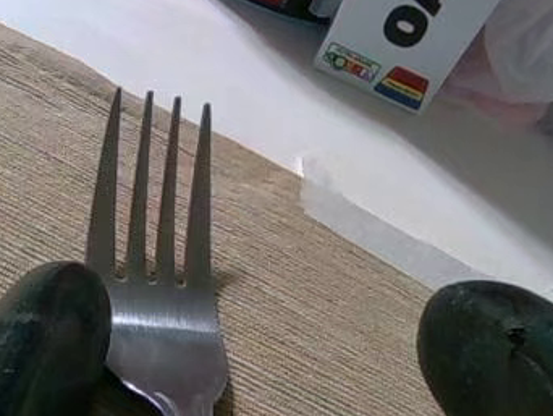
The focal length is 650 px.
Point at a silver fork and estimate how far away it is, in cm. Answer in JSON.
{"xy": [168, 358], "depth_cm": 11.3}
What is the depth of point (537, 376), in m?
0.073
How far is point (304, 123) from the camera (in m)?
0.205
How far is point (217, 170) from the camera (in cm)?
16.5
